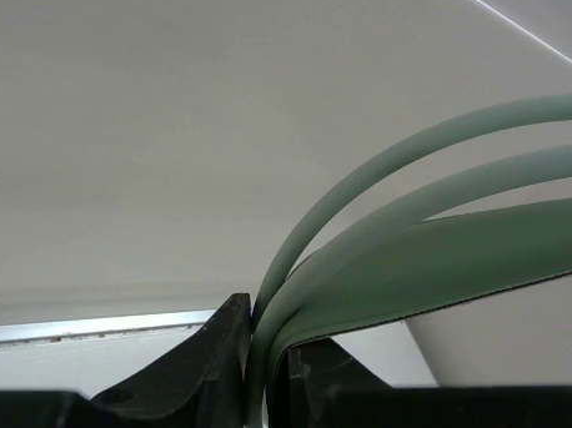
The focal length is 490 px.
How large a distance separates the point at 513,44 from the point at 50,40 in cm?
43.3

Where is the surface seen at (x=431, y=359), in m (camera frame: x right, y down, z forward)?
(0.311, 0.312, 1.017)

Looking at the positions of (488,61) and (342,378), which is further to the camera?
(488,61)

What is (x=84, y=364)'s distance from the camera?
603 mm

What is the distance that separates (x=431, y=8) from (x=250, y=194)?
262mm

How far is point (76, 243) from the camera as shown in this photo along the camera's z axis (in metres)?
0.527

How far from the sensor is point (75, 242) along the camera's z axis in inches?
20.65

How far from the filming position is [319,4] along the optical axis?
389 millimetres

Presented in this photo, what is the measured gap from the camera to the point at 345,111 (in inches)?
19.69

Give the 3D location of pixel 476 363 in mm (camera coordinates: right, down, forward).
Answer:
(378, 297, 938)

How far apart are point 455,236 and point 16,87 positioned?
0.348m

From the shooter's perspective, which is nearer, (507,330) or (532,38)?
(532,38)

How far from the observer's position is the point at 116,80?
37.8 centimetres

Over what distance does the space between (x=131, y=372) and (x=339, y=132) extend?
0.404 m

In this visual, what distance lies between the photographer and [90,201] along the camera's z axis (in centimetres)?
47.8

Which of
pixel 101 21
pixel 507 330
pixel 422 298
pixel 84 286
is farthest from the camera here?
pixel 507 330

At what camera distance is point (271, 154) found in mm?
514
